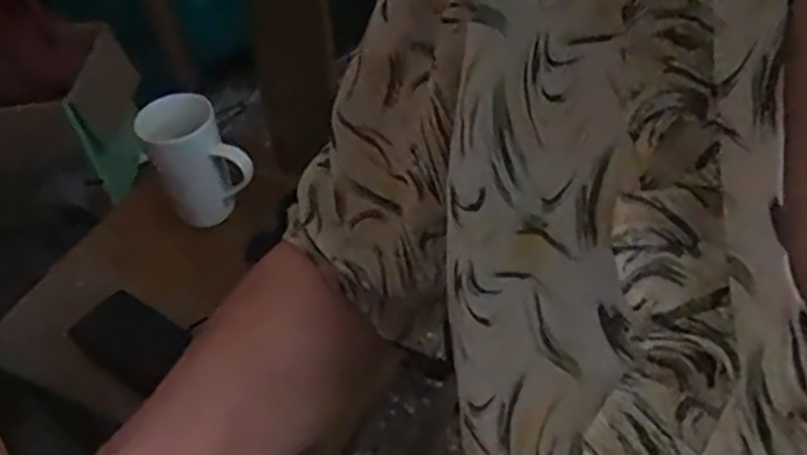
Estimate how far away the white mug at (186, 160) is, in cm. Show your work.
Endpoints: (153, 100), (229, 215)
Real span ≈ 16.3 cm
Apparent span = √((229 − 153)² + (215 − 100)²) = 138 px
Focal length ≈ 780 px
Distance = focal length × real span / apparent span = 780 × 16.3 / 138 = 92.1 cm
